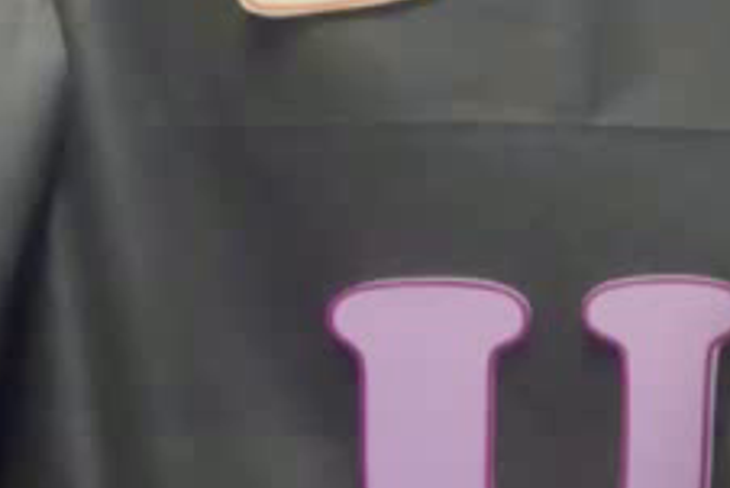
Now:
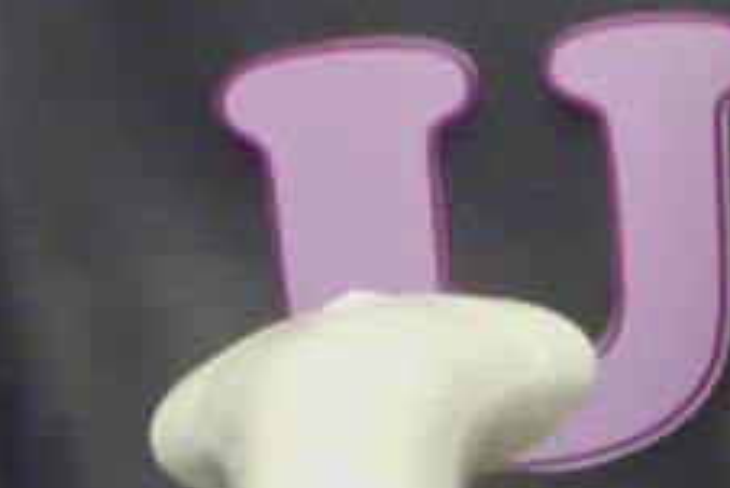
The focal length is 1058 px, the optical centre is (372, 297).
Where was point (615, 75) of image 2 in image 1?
[635, 322]
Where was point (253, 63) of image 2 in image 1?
[358, 287]
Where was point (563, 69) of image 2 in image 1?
[597, 314]
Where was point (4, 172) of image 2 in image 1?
[150, 348]
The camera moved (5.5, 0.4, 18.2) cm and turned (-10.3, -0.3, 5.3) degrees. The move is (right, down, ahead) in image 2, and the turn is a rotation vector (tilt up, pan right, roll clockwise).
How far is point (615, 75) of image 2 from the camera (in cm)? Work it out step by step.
Match in image 1: (635, 322)
Lens distortion: too large to triangulate
Depth ~ 55.9 cm
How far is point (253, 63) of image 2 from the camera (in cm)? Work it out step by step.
Match in image 1: (358, 287)
Lens distortion: too large to triangulate
Depth ~ 60.8 cm
